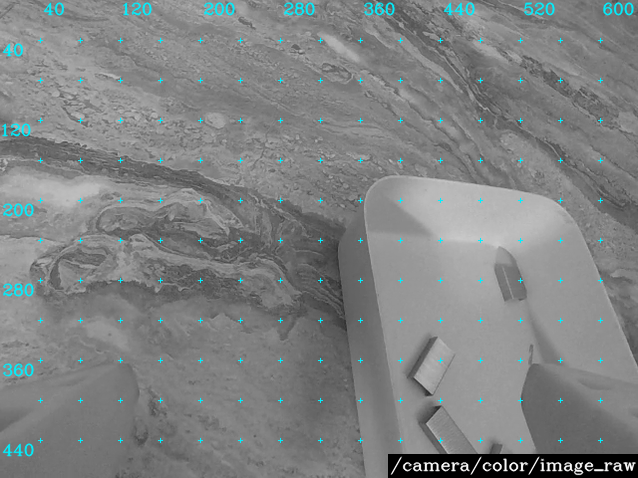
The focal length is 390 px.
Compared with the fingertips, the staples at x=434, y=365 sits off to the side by 5 cm right.
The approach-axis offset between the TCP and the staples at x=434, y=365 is 7 cm.
